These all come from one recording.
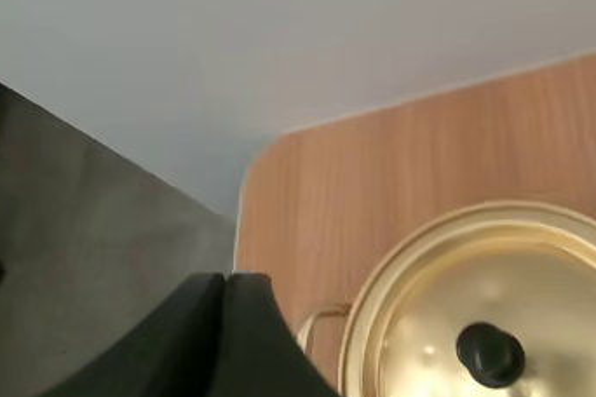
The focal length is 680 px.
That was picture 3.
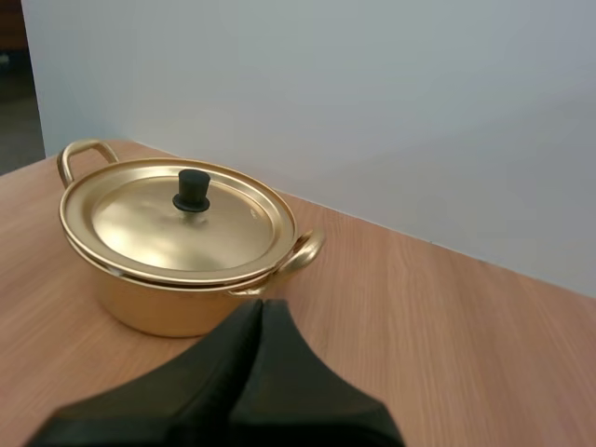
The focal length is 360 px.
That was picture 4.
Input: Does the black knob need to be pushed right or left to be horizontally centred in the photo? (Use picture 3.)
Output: Left
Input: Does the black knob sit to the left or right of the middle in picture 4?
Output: Left
